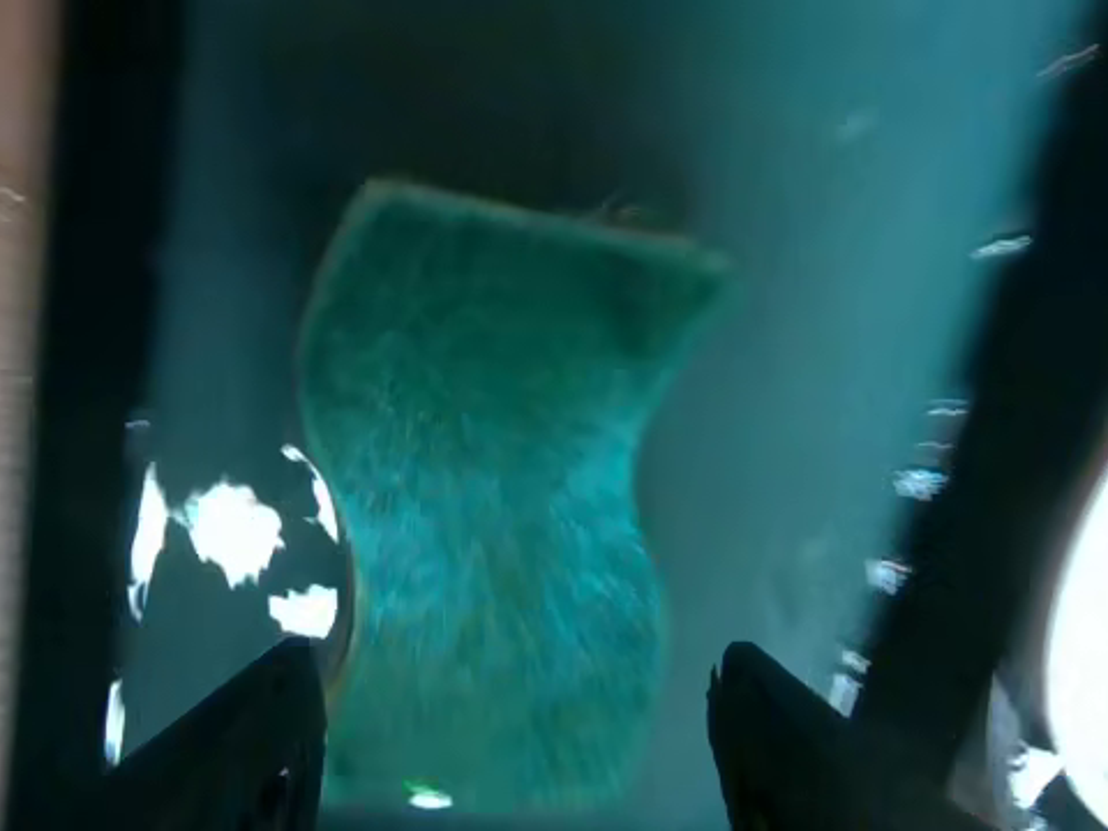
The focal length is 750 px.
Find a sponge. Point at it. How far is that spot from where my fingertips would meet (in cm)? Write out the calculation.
Where the fingertips would meet: pixel (511, 681), depth ≈ 9.5 cm
Sponge: pixel (492, 508), depth ≈ 13.6 cm
Forward = object depth - fingertip depth = 13.6 - 9.5 = 4.1 cm
Right of the fingertips ≈ -0.4 cm
Down from the fingertips ≈ -1.7 cm
Distance = √(forward² + right² + down²) = √(4.1² + (-0.4)² + (-1.7)²) = 4.5 cm
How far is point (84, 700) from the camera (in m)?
0.159
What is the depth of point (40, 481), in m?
0.147
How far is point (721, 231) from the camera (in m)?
0.155
